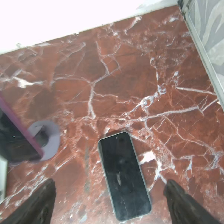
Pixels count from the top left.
How far are the tips of the gripper jaws from the round grey stand located at (48,139), in mm?
Answer:
roughly 234 mm
